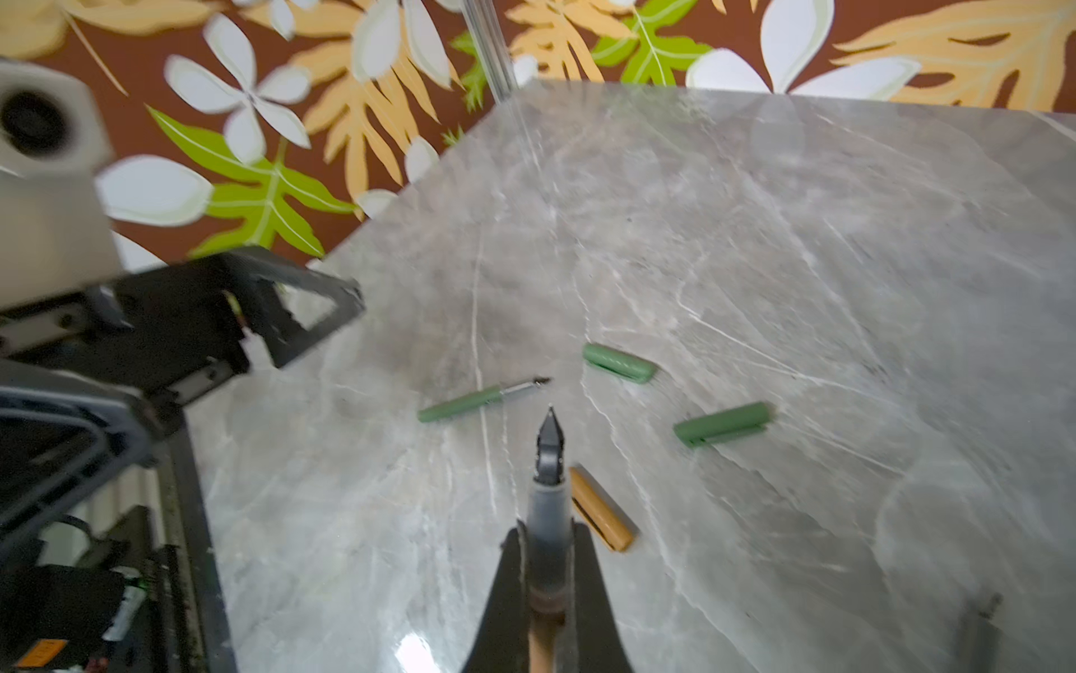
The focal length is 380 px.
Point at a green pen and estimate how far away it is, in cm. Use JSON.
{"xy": [495, 393], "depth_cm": 32.1}
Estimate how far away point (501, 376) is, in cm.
33.8
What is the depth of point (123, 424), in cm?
10.3
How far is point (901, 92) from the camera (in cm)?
35.9
